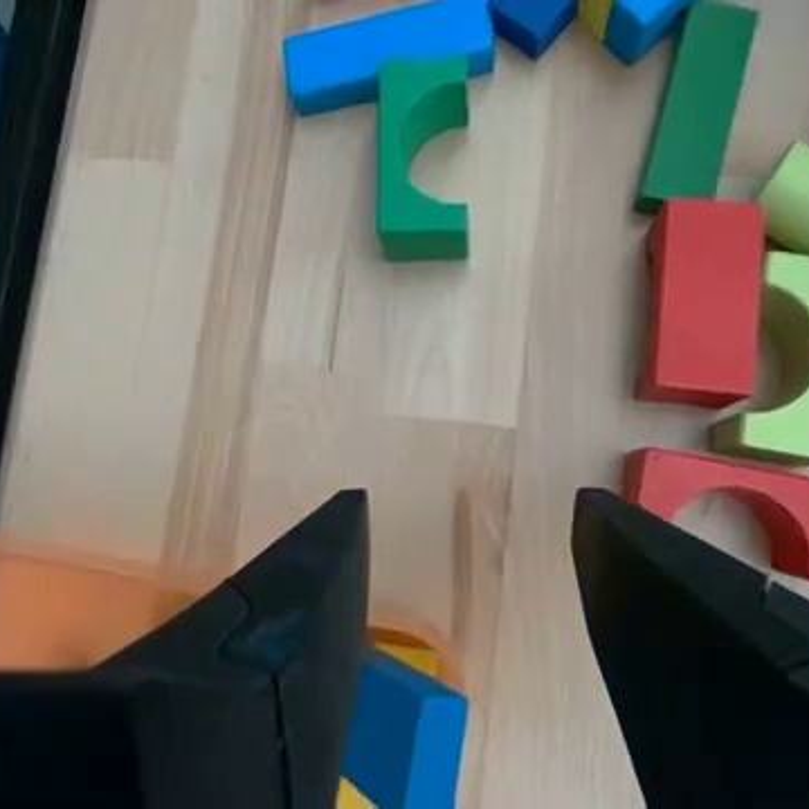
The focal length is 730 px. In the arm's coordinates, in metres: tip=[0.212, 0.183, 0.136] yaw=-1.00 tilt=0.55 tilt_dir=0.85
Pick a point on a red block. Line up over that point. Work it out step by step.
Red block: pixel (704, 304)
Going straight down, the gripper lands at: (509, 525)
Gap right in the picture ≈ 0.061 m
Gap up in the picture ≈ 0.065 m
Picture right, in the arm's axes = (cos(yaw), sin(yaw)) = (cos(-1.00), sin(-1.00)) = (0.540, -0.841)
Picture up, in the arm's axes = (-sin(yaw), cos(yaw)) = (0.841, 0.540)
Move = gap right × picture right + gap up × picture up = 0.061 × (0.540, -0.841) + 0.065 × (0.841, 0.540) = (0.088, -0.016) m
New position = tip + move = (0.212, 0.183) + (0.088, -0.016) = (0.300, 0.167) m
Length of the move = √(0.088² + (-0.016)²) = 0.089 m
Lined up before moving (within 0.02 m)? 0.089 ≥ 0.02, so no
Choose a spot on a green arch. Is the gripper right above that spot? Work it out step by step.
Green arch: pixel (396, 162)
Going straight down, the gripper lands at: (509, 525)
Gap right in the picture ≈ -0.033 m
Gap up in the picture ≈ 0.116 m
Picture right, in the arm's axes = (cos(yaw), sin(yaw)) = (cos(-1.00), sin(-1.00)) = (0.540, -0.841)
Picture up, in the arm's axes = (-sin(yaw), cos(yaw)) = (0.841, 0.540)
Move = gap right × picture right + gap up × picture up = -0.033 × (0.540, -0.841) + 0.116 × (0.841, 0.540) = (0.080, 0.090) m
New position = tip + move = (0.212, 0.183) + (0.080, 0.090) = (0.292, 0.273) m
Length of the move = √(0.080² + 0.090²) = 0.120 m
Lined up (within 0.02 m)? 0.120 ≥ 0.02, so no
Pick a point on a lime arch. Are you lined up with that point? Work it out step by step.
Lime arch: pixel (798, 356)
Going straight down, the gripper lands at: (509, 525)
Gap right in the picture ≈ 0.091 m
Gap up in the picture ≈ 0.051 m
Picture right, in the arm's axes = (cos(yaw), sin(yaw)) = (cos(-1.00), sin(-1.00)) = (0.540, -0.841)
Picture up, in the arm's axes = (-sin(yaw), cos(yaw)) = (0.841, 0.540)
Move = gap right × picture right + gap up × picture up = 0.091 × (0.540, -0.841) + 0.051 × (0.841, 0.540) = (0.092, -0.049) m
New position = tip + move = (0.212, 0.183) + (0.092, -0.049) = (0.304, 0.134) m
Length of the move = √(0.092² + (-0.049)²) = 0.104 m
Lined up (within 0.02 m)? 0.104 ≥ 0.02, so no
